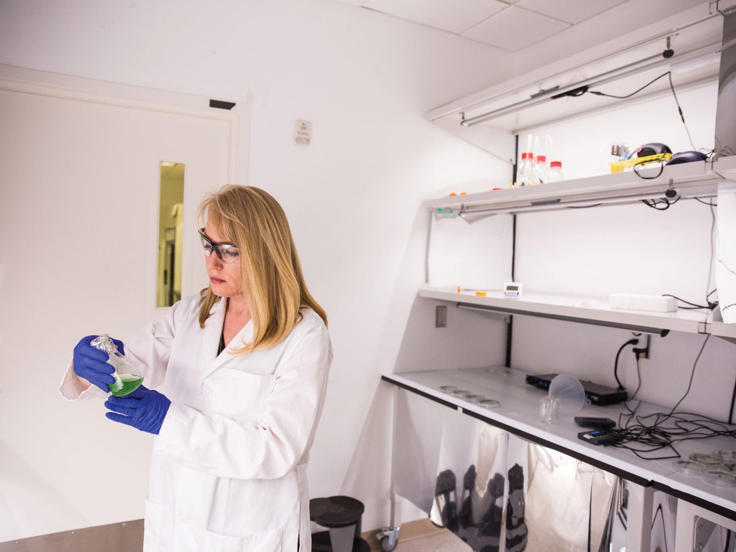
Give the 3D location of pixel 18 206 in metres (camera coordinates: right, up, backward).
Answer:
(-1.27, 0.25, -1.97)

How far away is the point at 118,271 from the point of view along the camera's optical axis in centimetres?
211

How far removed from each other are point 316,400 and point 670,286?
166 centimetres

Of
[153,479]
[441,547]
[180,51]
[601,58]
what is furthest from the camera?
[441,547]

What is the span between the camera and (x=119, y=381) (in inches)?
47.7

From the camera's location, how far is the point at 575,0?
232 centimetres

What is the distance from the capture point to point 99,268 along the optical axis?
6.85ft

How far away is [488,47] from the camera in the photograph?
2.86 metres

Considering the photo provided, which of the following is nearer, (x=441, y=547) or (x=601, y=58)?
(x=601, y=58)

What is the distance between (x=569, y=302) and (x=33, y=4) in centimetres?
224

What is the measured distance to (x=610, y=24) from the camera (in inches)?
95.2

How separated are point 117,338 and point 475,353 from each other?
1759 millimetres

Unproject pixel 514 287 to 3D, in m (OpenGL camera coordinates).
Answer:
(0.64, -0.05, -2.31)

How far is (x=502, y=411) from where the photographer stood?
2054mm

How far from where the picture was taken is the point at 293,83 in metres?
2.35

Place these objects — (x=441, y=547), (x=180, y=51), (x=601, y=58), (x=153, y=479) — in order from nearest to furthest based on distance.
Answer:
(x=153, y=479), (x=601, y=58), (x=180, y=51), (x=441, y=547)

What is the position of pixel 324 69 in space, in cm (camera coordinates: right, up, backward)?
(-20, 94, -242)

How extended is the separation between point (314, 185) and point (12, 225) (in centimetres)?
117

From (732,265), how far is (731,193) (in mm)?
206

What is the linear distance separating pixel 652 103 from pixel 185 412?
2179 millimetres

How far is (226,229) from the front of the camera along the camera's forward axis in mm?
1370

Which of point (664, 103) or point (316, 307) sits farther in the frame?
point (664, 103)

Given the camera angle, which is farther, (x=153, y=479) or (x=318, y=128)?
(x=318, y=128)
